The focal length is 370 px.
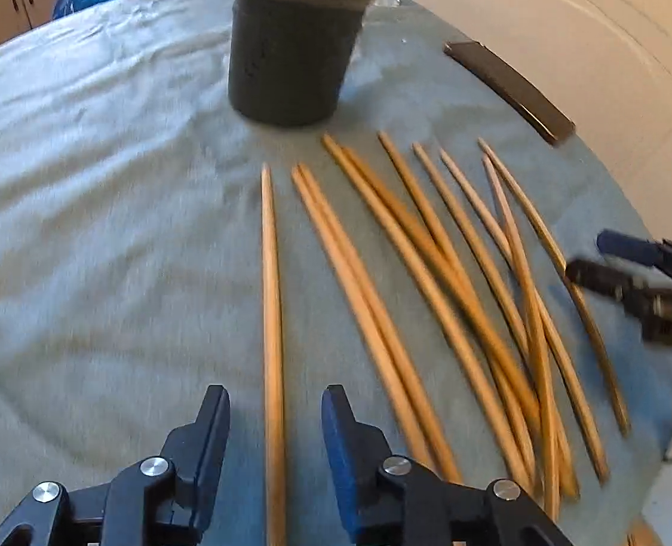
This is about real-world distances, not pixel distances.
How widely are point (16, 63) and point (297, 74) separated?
12.40 inches

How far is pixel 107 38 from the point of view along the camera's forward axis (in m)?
0.251

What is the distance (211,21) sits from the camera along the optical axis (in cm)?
28.5

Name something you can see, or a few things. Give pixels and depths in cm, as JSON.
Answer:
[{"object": "grey cloth", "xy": [53, 238], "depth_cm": 15.0}, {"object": "dark holder", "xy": [295, 38], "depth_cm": 16.4}]

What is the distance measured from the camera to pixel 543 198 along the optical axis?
0.848 feet

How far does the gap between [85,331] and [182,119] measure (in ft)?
0.483

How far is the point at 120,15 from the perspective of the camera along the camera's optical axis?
0.915ft

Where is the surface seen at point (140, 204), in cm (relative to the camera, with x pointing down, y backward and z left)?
(-3.8, -17.2, 10.2)

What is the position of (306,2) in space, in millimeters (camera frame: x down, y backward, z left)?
(-132, -144, 8)

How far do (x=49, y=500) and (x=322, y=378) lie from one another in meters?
0.118

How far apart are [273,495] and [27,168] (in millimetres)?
237

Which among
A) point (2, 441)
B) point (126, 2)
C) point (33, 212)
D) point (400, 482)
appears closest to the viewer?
point (400, 482)

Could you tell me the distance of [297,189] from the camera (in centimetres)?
19.8

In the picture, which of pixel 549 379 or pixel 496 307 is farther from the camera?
pixel 496 307

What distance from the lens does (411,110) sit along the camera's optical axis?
26.4cm

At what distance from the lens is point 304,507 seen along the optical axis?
0.125 m

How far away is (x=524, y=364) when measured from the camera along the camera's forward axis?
0.180 m

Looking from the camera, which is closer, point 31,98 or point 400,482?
point 400,482
